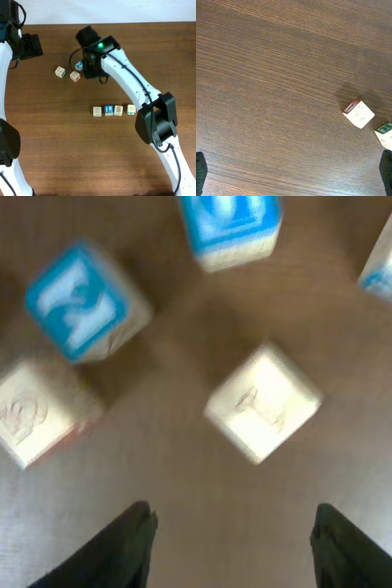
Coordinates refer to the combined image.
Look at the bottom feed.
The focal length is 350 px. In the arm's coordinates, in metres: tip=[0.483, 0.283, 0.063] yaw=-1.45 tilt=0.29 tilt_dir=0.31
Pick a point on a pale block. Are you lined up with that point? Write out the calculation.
Pale block: pixel (262, 401)
Spot straight below the gripper: (239, 444)
Gap right in the image ≈ 0.009 m
Gap up in the image ≈ 0.026 m
Image right, in the arm's axes = (cos(yaw), sin(yaw)) = (cos(-1.45), sin(-1.45)) = (0.121, -0.993)
Image up, in the arm's axes = (-sin(yaw), cos(yaw)) = (0.993, 0.121)
Move = gap right × image right + gap up × image up = 0.009 × (0.121, -0.993) + 0.026 × (0.993, 0.121) = (0.027, -0.006) m
Goal = tip + move = (0.483, 0.283) + (0.027, -0.006) = (0.510, 0.277) m
Distance to move = √(0.027² + (-0.006)²) = 0.028 m
Lined up (within 0.02 m)? 0.028 ≥ 0.02, so no
